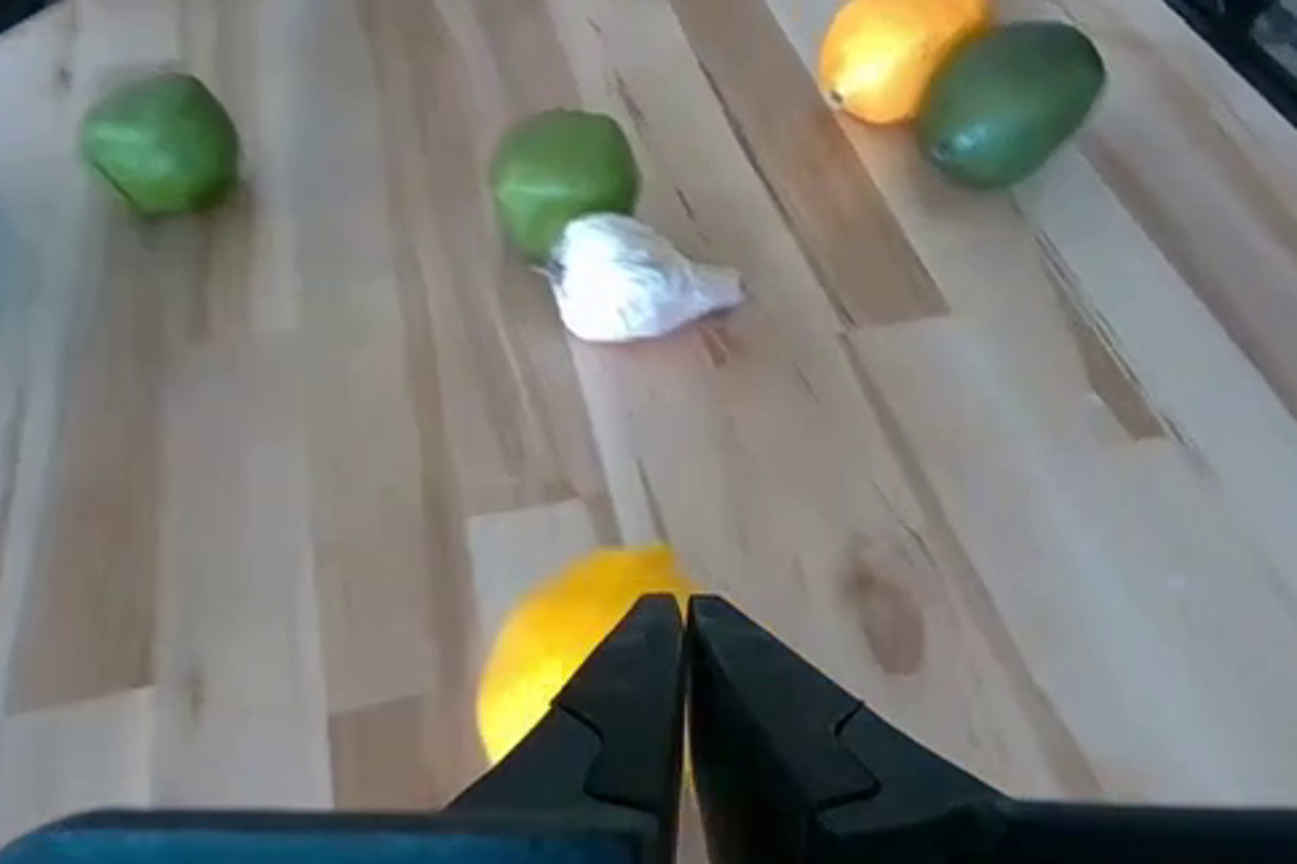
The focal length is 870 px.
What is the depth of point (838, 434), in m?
0.269
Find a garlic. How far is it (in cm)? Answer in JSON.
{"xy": [632, 290], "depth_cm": 26.5}
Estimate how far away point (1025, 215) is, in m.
0.322
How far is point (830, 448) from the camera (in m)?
0.267
